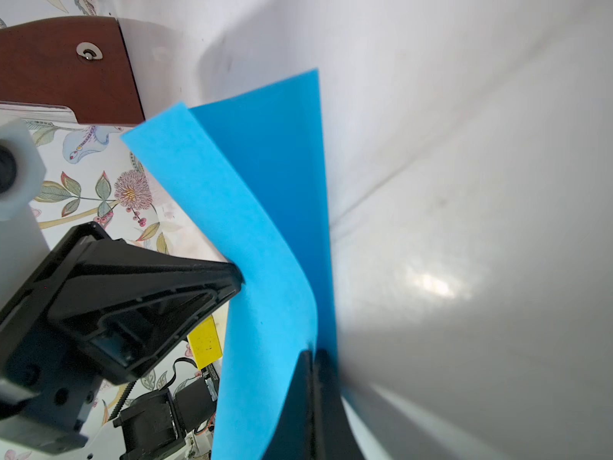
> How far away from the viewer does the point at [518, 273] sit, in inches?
1.4 in.
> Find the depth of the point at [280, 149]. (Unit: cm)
6.9 cm.
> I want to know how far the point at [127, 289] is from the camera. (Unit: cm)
13.0 cm.
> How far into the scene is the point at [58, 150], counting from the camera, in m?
0.537 m.
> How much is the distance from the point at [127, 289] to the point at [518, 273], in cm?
15.3 cm.
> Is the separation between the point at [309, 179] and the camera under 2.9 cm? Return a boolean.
False
